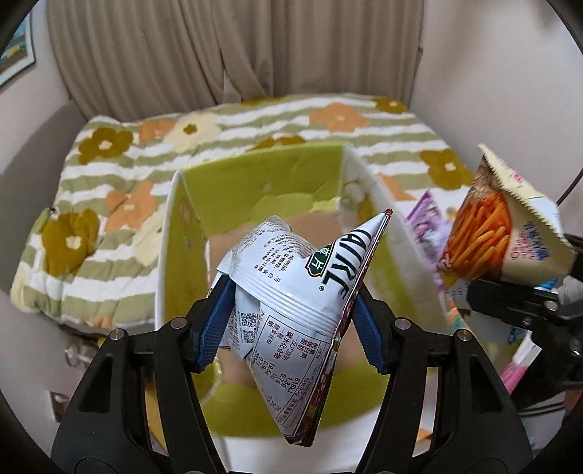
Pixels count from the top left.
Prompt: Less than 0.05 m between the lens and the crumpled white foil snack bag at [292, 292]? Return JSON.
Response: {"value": false}

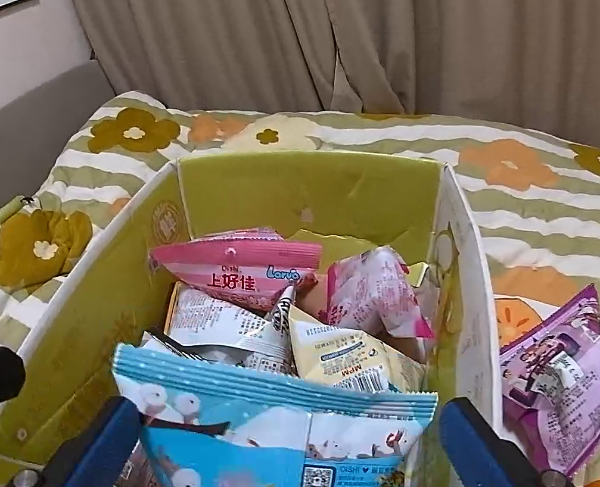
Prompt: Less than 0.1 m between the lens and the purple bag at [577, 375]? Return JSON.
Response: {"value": false}

